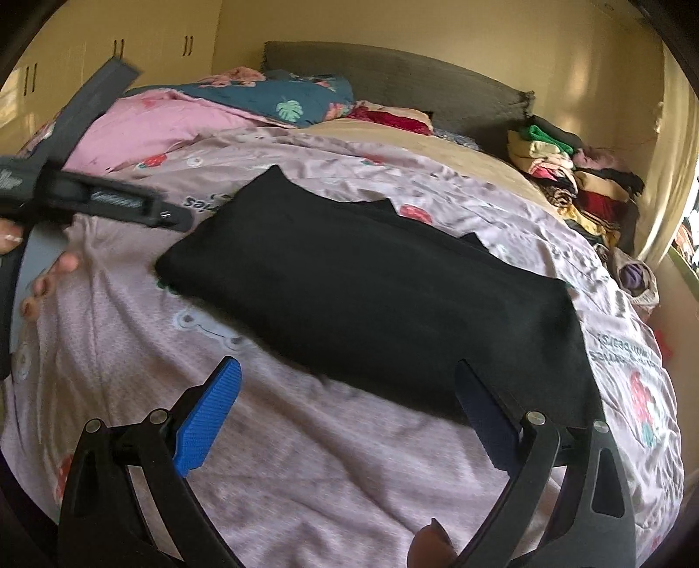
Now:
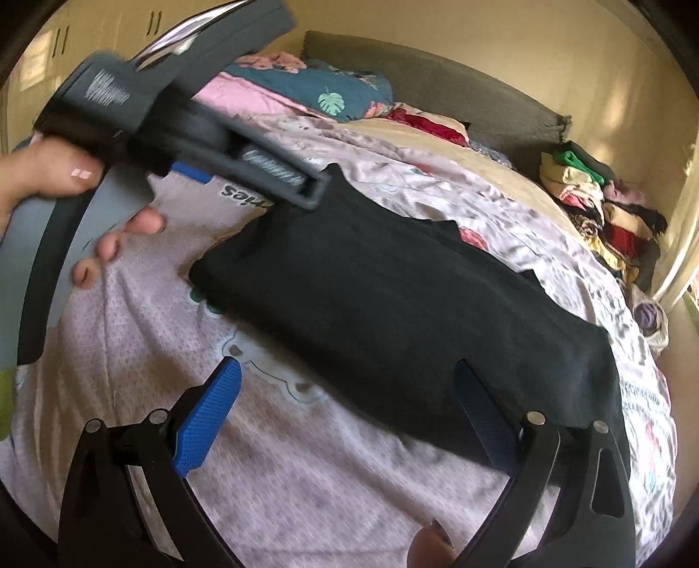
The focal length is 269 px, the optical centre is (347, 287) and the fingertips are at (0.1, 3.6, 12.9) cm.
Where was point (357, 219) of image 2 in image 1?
[291, 209]
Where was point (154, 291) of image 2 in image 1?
[130, 284]
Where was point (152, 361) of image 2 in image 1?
[135, 347]
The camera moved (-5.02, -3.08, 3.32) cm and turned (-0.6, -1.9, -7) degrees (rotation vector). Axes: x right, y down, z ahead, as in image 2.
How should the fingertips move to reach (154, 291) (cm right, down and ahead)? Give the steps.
In image 1: (130, 284)
Lens distortion: too large to triangulate
Depth by eye ≈ 16.1 cm
Right of the camera ≈ -14.2 cm
Down from the camera ≈ 0.3 cm
Offset = (right, down, depth) − fingertips = (-14.2, 0.3, 16.1) − (0.1, 3.6, 12.9) = (-14.3, -3.3, 3.2) cm
Between the fingers? no
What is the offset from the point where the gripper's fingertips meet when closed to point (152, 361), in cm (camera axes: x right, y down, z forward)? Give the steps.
In image 1: (135, 347)
Lens distortion: too large to triangulate
Depth by eye ≈ 12.1 cm
Right of the camera ≈ -11.3 cm
Down from the camera ≈ 4.4 cm
Offset = (right, down, depth) − fingertips = (-11.3, 4.4, 12.1) − (0.1, 3.6, 12.9) = (-11.4, 0.8, -0.8) cm
Between the fingers? no
